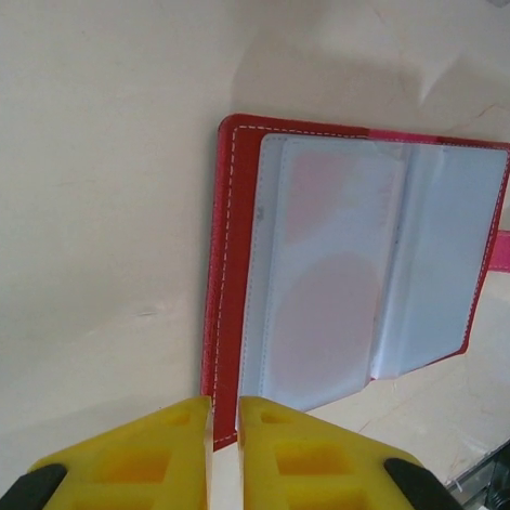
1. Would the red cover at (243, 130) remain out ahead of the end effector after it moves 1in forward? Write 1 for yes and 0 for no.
1
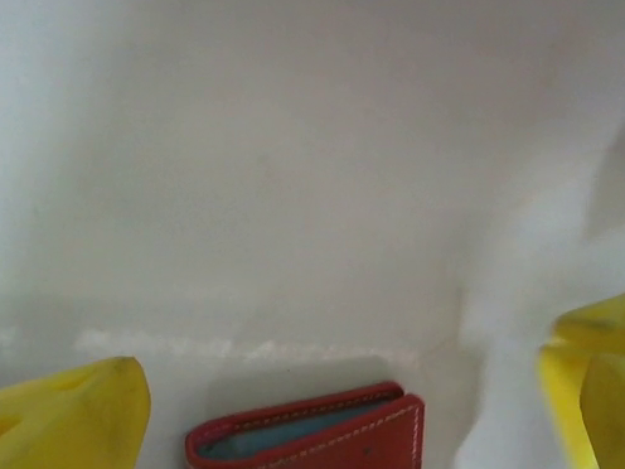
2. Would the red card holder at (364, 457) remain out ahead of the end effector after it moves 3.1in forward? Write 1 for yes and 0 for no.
0
